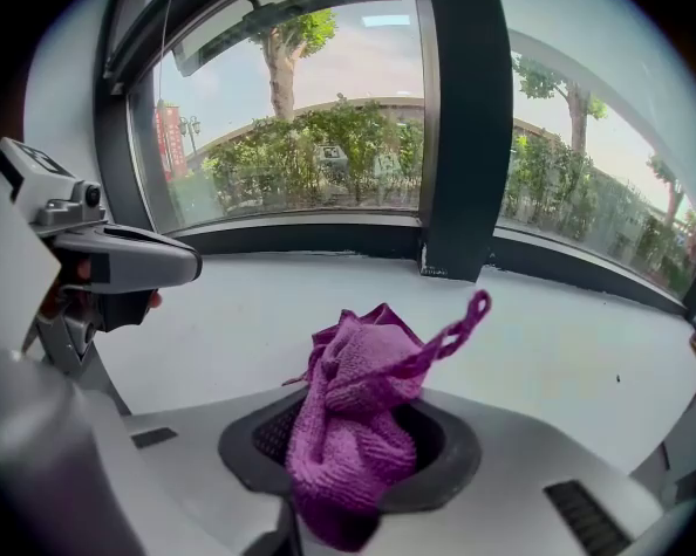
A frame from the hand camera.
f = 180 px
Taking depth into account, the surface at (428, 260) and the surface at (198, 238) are 46.9 centimetres apart.
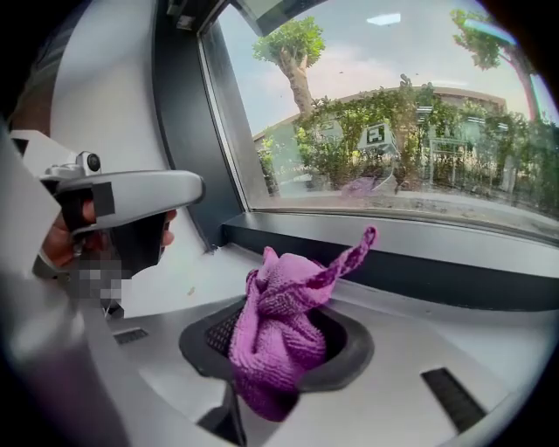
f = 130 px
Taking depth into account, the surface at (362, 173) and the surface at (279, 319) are 19.8 centimetres apart.
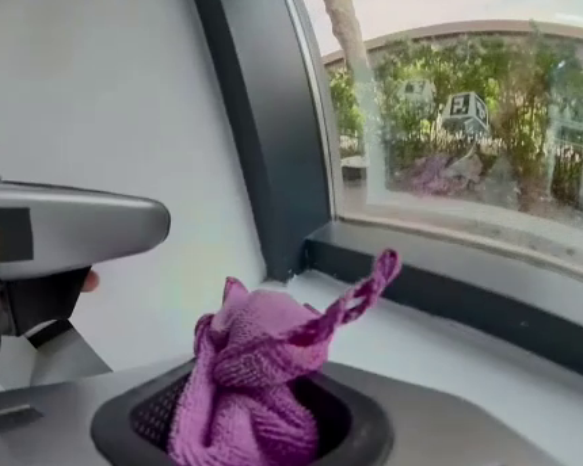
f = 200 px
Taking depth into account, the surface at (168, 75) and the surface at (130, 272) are 21.1 centimetres apart.
